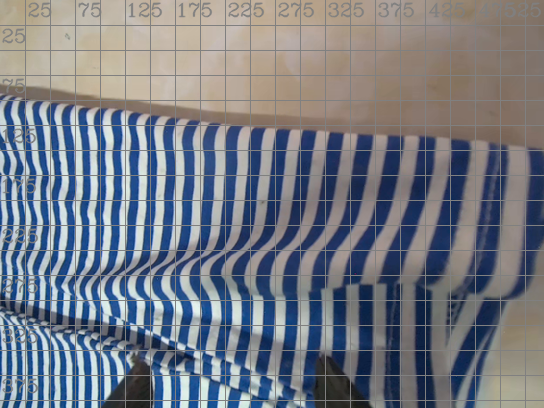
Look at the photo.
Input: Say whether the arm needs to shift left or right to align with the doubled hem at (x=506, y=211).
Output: right
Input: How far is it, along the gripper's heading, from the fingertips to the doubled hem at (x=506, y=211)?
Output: around 1.4 cm
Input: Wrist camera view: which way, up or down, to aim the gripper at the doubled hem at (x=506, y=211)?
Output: up
